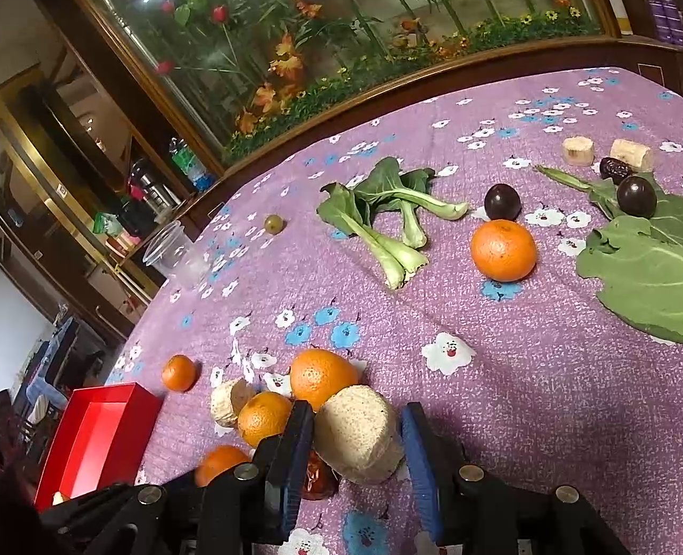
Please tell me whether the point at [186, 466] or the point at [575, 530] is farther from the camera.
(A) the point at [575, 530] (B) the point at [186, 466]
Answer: B
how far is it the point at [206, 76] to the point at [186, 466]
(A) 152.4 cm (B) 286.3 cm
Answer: A
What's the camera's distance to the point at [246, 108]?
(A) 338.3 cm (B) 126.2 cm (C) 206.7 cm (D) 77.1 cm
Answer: B
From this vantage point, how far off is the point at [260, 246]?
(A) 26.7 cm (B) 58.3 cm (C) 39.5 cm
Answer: C
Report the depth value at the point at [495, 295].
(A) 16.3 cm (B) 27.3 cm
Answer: A
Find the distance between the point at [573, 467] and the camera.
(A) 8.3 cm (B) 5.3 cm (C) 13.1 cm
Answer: A
